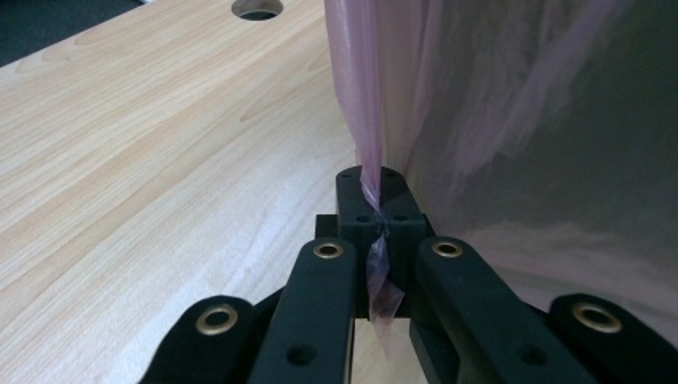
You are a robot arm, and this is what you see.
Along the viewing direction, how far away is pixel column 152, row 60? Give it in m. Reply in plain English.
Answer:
Its depth is about 0.276 m.
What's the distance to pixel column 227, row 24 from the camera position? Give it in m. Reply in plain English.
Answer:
Depth: 0.313 m.
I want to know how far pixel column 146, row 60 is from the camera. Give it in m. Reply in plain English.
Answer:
0.275 m.
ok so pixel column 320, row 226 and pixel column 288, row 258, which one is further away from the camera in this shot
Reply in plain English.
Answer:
It would be pixel column 288, row 258.
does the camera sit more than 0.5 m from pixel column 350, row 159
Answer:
no
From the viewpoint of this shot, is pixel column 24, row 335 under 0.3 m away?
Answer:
yes
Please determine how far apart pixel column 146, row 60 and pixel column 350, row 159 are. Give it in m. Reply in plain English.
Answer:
0.189 m or so.
